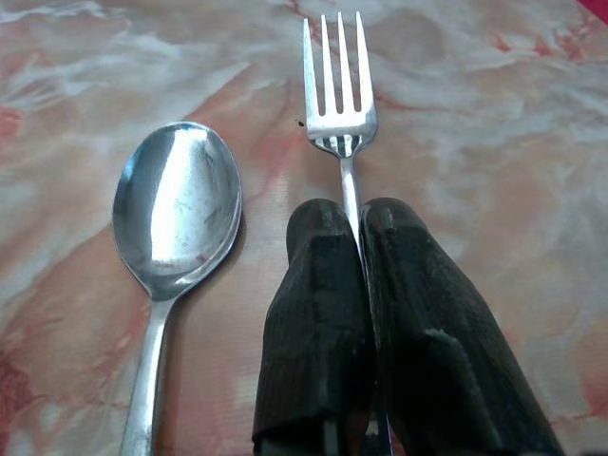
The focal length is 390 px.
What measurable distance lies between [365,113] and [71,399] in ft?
0.42

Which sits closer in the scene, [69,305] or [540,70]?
[69,305]

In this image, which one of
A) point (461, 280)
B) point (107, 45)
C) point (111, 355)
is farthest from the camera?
point (107, 45)

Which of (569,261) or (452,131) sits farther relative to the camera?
(452,131)

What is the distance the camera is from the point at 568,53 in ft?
0.72

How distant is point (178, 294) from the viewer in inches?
4.45

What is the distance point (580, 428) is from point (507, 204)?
0.08 meters

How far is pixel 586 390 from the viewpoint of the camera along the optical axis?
0.346 feet

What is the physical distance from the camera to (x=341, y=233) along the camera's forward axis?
3.25 inches

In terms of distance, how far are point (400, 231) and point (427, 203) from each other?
74 mm

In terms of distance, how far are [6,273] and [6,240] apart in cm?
1.3

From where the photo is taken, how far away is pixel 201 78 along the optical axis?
7.45 inches

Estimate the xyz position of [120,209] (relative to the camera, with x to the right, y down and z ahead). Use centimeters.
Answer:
(-6.1, -0.6, 12.4)

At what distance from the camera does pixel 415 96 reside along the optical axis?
186 millimetres

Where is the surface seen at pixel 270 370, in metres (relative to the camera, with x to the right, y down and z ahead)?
(-0.006, 0.023, 0.063)

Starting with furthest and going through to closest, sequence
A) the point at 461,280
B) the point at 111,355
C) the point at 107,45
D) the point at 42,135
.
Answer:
the point at 107,45, the point at 42,135, the point at 111,355, the point at 461,280

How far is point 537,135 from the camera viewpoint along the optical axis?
172mm

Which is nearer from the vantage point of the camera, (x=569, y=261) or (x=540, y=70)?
(x=569, y=261)

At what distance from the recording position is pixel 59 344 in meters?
0.11

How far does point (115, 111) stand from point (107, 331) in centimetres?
10.5

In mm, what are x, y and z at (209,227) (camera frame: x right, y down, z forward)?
(-31, 0, 122)

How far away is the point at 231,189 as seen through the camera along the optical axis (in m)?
0.13
